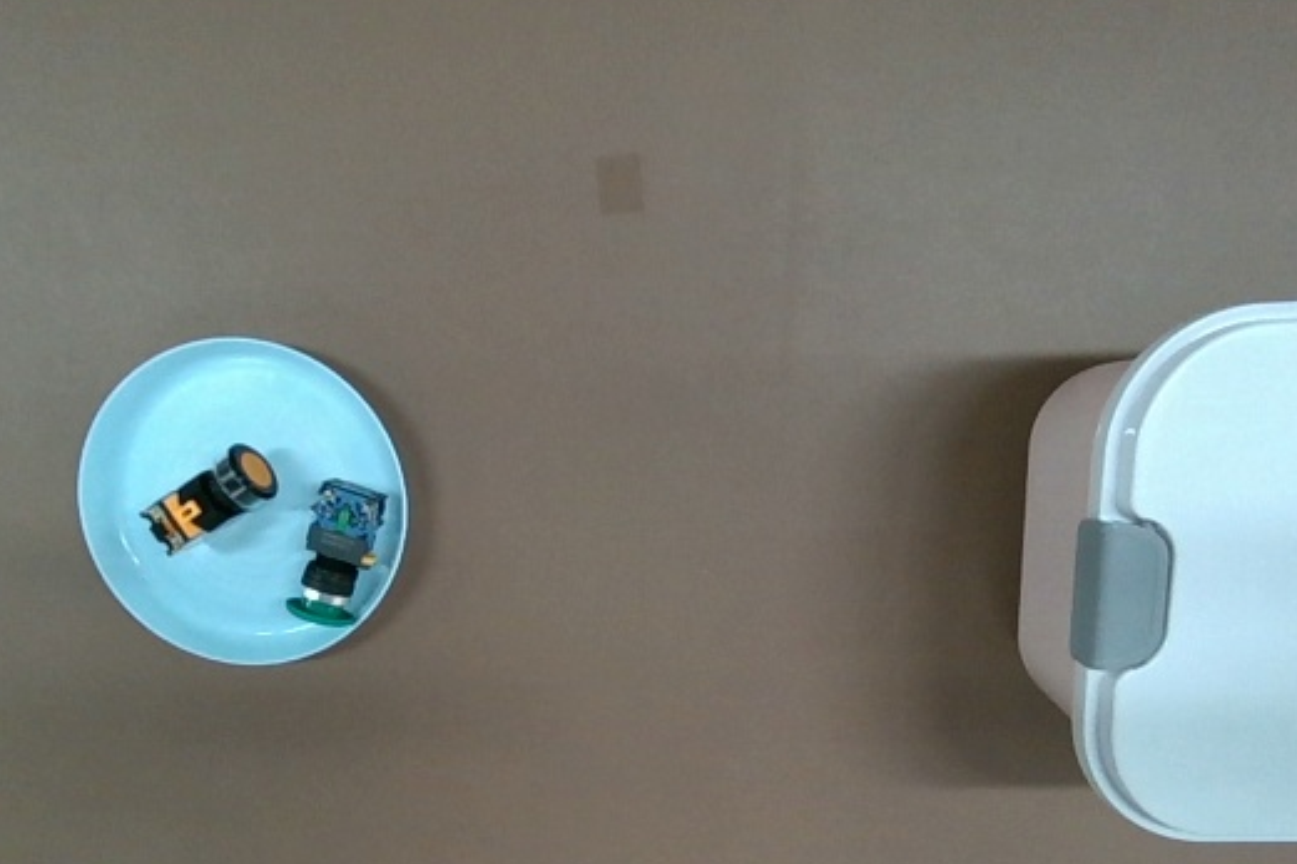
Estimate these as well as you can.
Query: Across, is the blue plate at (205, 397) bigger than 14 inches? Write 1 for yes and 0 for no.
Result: 0
